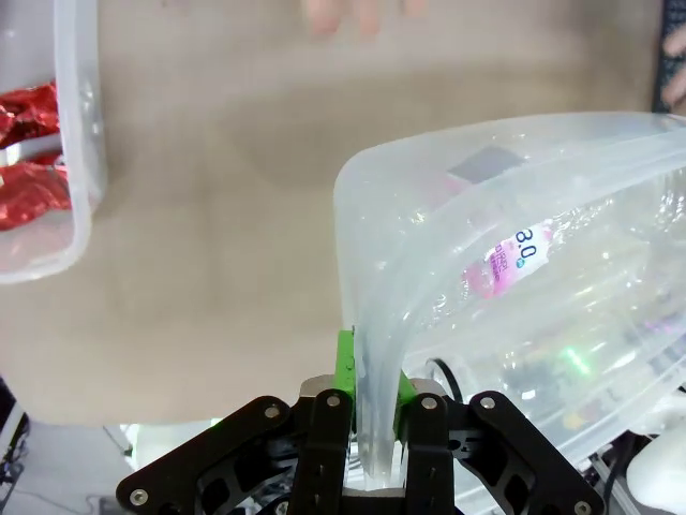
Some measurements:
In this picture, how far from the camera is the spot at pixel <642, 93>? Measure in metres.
0.33 m

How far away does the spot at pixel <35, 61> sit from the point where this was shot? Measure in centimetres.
22 cm

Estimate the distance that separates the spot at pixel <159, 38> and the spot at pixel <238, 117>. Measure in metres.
0.09 m

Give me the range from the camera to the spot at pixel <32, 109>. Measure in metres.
0.21 m

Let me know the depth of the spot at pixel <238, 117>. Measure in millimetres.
284 mm

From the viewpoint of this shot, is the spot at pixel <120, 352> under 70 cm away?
yep

